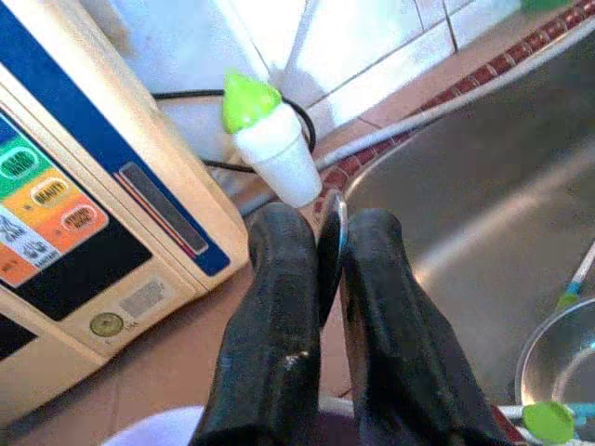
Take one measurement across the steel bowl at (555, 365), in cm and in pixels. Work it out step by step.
True span ~ 6.1 cm
Edge pixels: (555, 313), (555, 400)
Span in the image = 400 - 313 = 87 px
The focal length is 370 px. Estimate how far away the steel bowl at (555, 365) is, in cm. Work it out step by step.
Distance from the camera = focal length * true span / span in the image = 370 * 6.1 / 87 = 25.9 cm
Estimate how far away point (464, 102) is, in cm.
32.3
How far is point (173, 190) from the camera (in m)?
0.217
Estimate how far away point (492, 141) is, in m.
0.345
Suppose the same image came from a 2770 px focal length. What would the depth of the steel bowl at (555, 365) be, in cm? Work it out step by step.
Distance from the camera = focal length * true span / span in the image = 2770 * 6.1 / 87 = 194.2 cm
